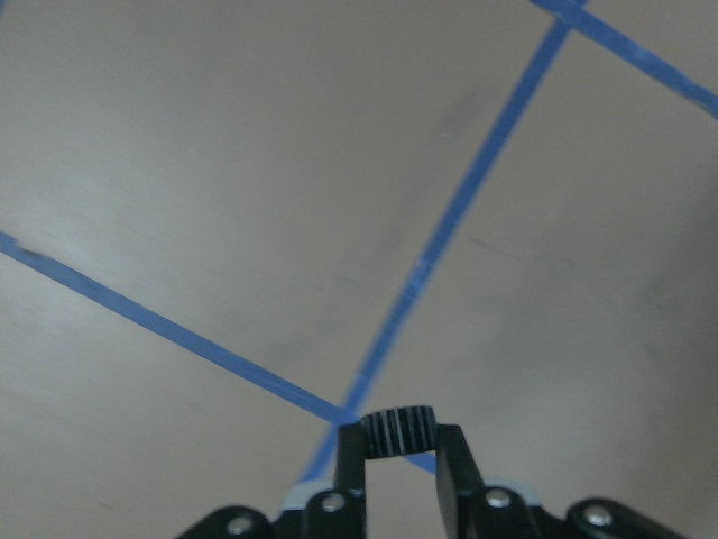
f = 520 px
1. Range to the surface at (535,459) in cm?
approx. 29 cm
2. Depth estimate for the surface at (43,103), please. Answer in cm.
approx. 26 cm
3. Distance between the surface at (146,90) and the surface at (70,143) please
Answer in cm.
approx. 5 cm
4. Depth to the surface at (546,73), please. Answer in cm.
approx. 26 cm
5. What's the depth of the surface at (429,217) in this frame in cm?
approx. 27 cm
